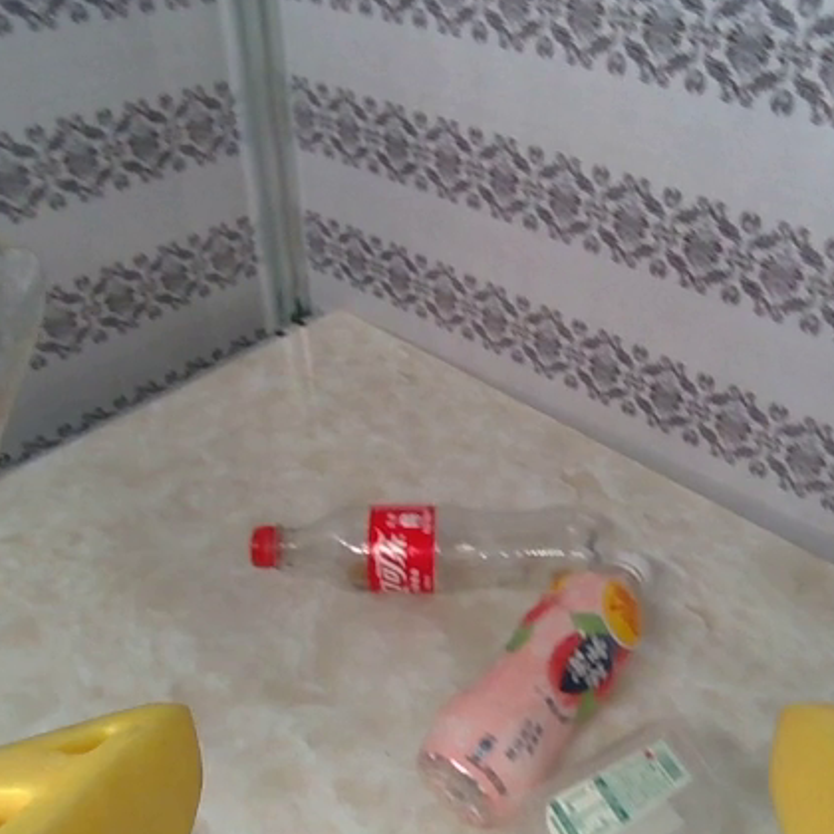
Question: Is the red label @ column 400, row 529 too wide for the jaws at an opening of 26 mm? Yes or no?
Answer: Yes.

Question: If someone slid the red label over to the pink bottle, would it travel up or down in the frame?
Answer: Down.

Question: Would the pink bottle be narrow enough for fingers opened to 30 mm? Yes or no?
Answer: No.

